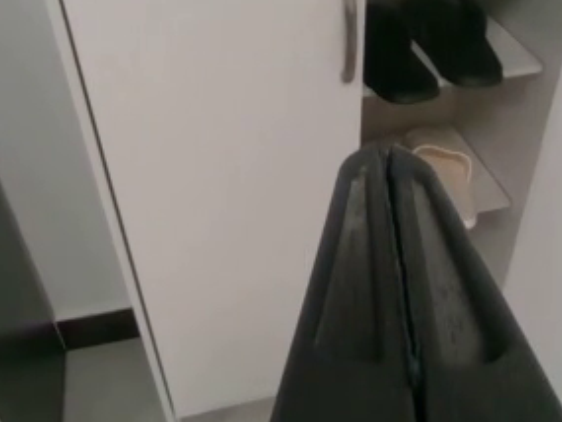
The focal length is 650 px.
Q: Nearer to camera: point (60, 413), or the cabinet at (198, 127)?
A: cabinet at (198, 127)
